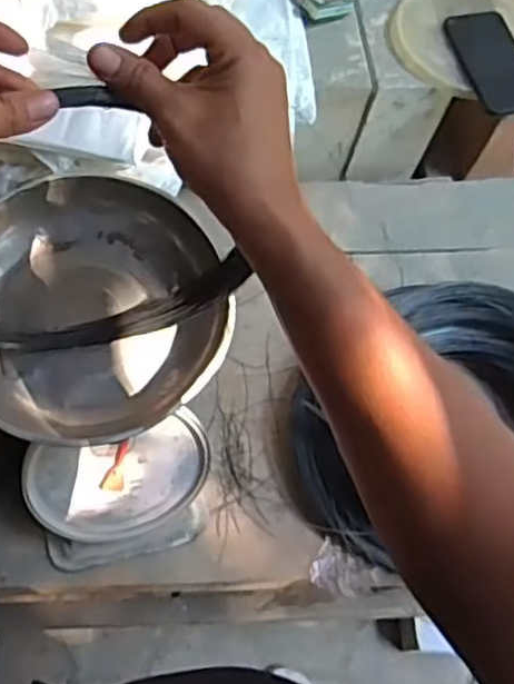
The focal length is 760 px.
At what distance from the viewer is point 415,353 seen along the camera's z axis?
39.1 cm

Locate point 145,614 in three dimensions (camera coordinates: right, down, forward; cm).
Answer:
(-18.0, 42.7, 122.0)

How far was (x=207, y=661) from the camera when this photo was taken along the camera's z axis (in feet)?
4.799

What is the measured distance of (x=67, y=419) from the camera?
0.626m

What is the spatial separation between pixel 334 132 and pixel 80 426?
0.595 m

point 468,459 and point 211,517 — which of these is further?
point 211,517

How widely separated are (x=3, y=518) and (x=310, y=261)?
0.566 metres

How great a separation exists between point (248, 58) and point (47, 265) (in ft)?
1.130

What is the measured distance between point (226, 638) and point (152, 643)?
0.454ft

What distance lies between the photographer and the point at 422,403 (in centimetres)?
38.2

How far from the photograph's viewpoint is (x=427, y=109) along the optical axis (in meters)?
1.005

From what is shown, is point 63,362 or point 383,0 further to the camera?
point 383,0

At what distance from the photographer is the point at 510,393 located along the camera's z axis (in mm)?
929

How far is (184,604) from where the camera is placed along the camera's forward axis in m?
1.208

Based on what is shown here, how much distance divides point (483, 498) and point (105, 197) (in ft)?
1.454

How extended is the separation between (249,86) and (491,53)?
67.8 centimetres

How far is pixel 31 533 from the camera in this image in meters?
0.823

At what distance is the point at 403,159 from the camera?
3.614 ft

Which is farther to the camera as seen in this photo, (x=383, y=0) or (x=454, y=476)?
(x=383, y=0)

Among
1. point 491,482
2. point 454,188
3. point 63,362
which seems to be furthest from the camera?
point 454,188

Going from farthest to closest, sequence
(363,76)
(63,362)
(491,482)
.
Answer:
(363,76), (63,362), (491,482)

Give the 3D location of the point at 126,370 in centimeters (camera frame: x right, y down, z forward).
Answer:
(-11.5, 2.5, 65.9)

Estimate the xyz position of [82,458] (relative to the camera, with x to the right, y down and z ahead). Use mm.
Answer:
(-174, 115, 749)
